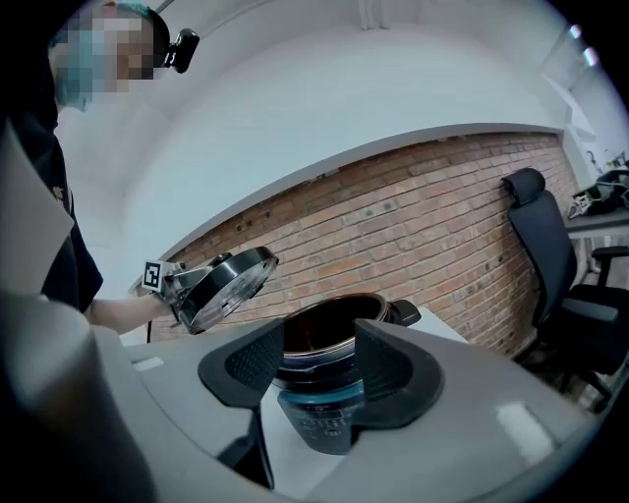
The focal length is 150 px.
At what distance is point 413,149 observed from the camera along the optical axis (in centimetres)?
55.3

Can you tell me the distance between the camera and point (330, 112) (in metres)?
0.513

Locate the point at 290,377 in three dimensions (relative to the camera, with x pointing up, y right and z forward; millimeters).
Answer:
(-155, -31, 144)

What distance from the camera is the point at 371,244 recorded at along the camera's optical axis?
59.5 centimetres

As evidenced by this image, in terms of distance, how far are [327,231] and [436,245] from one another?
0.475 metres

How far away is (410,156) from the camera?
55.7 centimetres

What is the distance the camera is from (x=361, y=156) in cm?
55.0

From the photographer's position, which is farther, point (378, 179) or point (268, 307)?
point (268, 307)

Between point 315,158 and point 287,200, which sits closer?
point 315,158

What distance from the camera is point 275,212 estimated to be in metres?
0.706

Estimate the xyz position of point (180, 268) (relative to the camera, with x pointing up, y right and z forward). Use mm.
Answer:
(-47, -322, 279)

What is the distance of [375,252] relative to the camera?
58.8 cm

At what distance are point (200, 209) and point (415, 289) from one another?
1113mm

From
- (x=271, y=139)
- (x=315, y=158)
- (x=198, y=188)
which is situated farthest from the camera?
(x=198, y=188)

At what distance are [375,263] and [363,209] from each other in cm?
23.4

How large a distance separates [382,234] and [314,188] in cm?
37.1

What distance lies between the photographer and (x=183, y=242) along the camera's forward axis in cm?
73.7

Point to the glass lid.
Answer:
[225,288]
